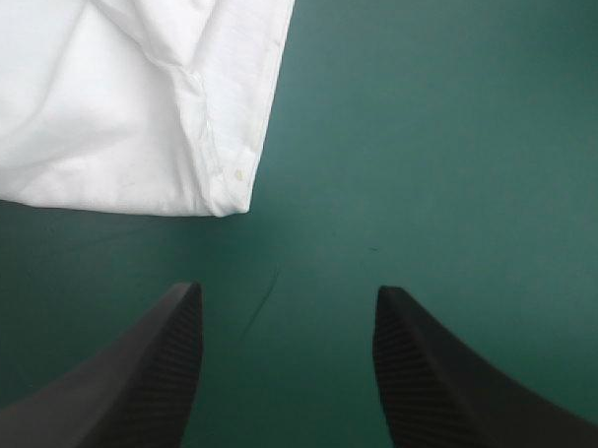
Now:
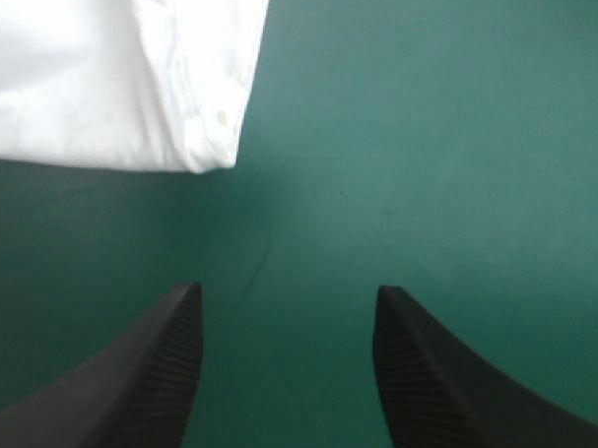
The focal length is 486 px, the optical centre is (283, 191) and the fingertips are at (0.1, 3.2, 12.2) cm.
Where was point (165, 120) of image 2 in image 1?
[195, 177]
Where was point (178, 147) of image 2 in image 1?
[205, 197]
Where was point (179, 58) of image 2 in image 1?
[208, 132]
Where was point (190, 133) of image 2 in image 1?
[214, 187]
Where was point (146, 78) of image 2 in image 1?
[182, 147]
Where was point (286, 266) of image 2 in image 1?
[288, 296]
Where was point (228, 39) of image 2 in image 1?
[244, 117]
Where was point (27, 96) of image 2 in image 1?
[90, 161]
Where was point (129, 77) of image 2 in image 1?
[169, 146]
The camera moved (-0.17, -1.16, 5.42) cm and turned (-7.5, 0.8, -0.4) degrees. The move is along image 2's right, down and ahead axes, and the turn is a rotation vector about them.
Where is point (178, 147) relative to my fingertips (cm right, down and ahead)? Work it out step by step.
In image 1: (205, 197)
Lens distortion: small
With the camera's turn undone = (205, 197) rotated by (7.5, -0.8, 0.4) degrees = (198, 132)
Parallax in x = 198 - 178 = 20 px
Pixels from centre = 198 - 283 = -85 px
Depth = (focal length * move right - pixels from centre * move ahead) / parallax = (486 * (-0.17) - (-85) * 5.42) / 20 = (-82.62 - (-460.7)) / 20 = 378.08 / 20 = 18.9 cm
Right of the camera = (x - centre x) * depth / focal length = (178 - 283) * 18.9 / 486 = -4.1 cm
Down from the camera = (y - centre y) * depth / focal length = (147 - 191) * 18.9 / 486 = -1.7 cm
From the fingertips = (right, down, depth) - fingertips = (-4.1, -1.7, 18.9) - (0.1, 3.2, 12.2) = (-4.2, -4.9, 6.7) cm
Between the fingers? no
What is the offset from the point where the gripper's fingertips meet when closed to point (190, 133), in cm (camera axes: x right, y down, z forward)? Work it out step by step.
In image 1: (214, 187)
Lens distortion: small
With the camera's turn undone = (214, 187) rotated by (7.5, -0.8, 0.4) degrees = (207, 122)
Parallax in x = 207 - 190 = 17 px
Pixels from centre = 207 - 283 = -76 px
Depth = (focal length * move right - pixels from centre * move ahead) / parallax = (486 * (-0.17) - (-76) * 5.42) / 17 = (-82.62 - (-411.92)) / 17 = 329.3 / 17 = 19.4 cm
Right of the camera = (x - centre x) * depth / focal length = (190 - 283) * 19.4 / 486 = -3.7 cm
Down from the camera = (y - centre y) * depth / focal length = (133 - 191) * 19.4 / 486 = -2.3 cm
From the fingertips = (right, down, depth) - fingertips = (-3.7, -2.3, 19.4) - (0.1, 3.2, 12.2) = (-3.8, -5.5, 7.2) cm
Between the fingers? no
